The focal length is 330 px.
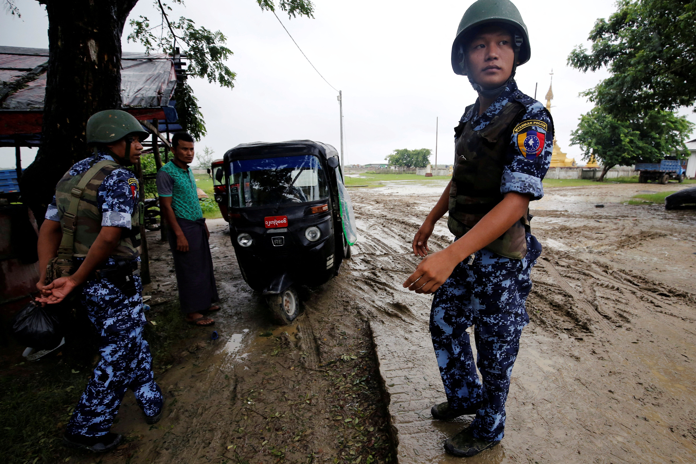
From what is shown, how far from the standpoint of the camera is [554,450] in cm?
181

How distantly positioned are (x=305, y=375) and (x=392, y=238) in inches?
199

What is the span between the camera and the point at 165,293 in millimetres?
5008

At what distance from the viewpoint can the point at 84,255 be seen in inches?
81.0

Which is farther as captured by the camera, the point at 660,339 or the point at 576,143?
the point at 576,143

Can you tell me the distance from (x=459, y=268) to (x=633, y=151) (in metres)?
35.1

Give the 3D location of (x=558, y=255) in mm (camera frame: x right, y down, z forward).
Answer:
(3763, 415, 5832)

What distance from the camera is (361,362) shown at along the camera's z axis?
3037 mm

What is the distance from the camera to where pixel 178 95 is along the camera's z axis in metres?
9.62

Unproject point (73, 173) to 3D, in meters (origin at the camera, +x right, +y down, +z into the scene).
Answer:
(-1.73, -0.37, 2.05)

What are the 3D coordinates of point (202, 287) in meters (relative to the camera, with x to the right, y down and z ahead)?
(-1.76, 0.67, 3.94)

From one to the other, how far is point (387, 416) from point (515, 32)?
2348mm

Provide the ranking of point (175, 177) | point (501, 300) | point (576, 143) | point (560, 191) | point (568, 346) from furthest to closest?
point (576, 143), point (560, 191), point (175, 177), point (568, 346), point (501, 300)

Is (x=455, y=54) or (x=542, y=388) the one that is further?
(x=542, y=388)

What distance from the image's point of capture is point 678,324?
3.32 metres

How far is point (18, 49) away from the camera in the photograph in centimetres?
691

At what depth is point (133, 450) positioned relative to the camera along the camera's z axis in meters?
2.23

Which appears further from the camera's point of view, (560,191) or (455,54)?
(560,191)

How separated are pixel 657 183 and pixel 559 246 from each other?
27.1 metres

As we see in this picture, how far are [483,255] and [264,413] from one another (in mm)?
2064

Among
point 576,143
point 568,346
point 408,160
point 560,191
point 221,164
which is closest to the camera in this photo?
point 568,346

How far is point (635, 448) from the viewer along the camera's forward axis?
1830 millimetres

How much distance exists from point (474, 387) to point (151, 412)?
2330 mm
